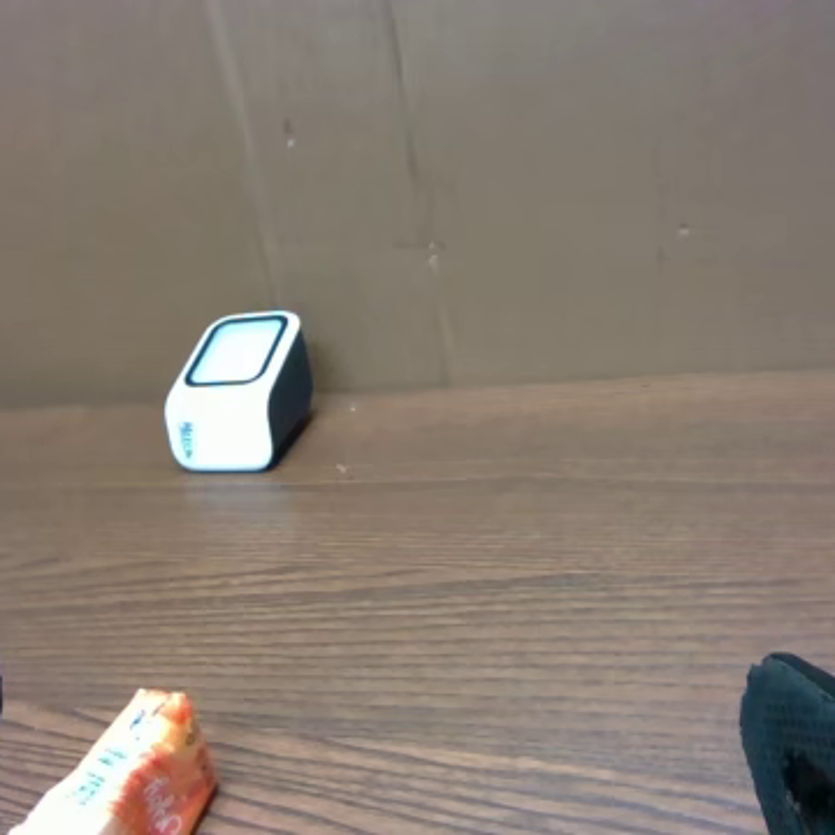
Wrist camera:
Prompt: Guess how far the white scanner is from the lens. (Unit: centimetres) Digits only.
Response: 56.3

Prompt: Set the gripper width for the white scanner: how wide is it (centimetres)? Digits only.
Response: 11.4

Prompt: In this picture, how far from the camera is the small orange packet (centimetres)? Digits only.
Response: 27.2

